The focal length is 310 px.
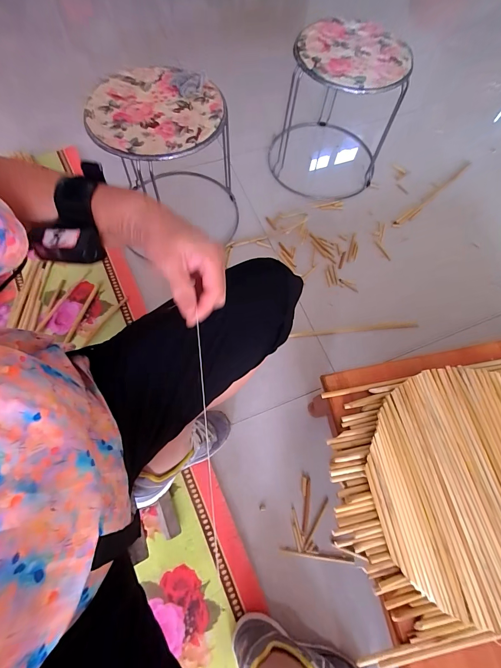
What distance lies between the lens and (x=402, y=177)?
104.8 cm

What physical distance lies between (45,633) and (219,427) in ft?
1.494

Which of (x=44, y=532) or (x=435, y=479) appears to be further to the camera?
(x=435, y=479)

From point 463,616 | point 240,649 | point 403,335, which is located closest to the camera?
point 463,616

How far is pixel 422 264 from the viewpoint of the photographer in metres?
0.908

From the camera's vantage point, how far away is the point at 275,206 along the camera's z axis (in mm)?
973

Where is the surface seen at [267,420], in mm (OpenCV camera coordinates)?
(39, 202, 724)

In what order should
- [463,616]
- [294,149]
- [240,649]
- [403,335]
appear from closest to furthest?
1. [463,616]
2. [240,649]
3. [403,335]
4. [294,149]

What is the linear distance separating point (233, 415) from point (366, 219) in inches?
28.88

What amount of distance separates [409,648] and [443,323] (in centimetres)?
69.6

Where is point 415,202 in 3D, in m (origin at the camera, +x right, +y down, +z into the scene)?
(0.541, -0.432, 1.014)

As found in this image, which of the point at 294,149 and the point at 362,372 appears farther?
the point at 294,149

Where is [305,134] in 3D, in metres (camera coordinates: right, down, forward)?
(0.213, -0.774, 1.203)

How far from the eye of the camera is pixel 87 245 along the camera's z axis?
302 mm

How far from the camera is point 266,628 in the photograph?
0.545m

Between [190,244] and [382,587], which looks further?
[382,587]

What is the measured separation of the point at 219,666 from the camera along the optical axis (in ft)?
1.844

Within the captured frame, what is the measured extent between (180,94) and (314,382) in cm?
72.7

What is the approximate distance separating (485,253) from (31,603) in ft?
3.852

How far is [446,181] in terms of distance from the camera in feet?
3.425

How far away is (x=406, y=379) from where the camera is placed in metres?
0.517

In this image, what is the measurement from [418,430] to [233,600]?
1.573 feet

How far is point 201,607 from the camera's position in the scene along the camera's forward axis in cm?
58.8
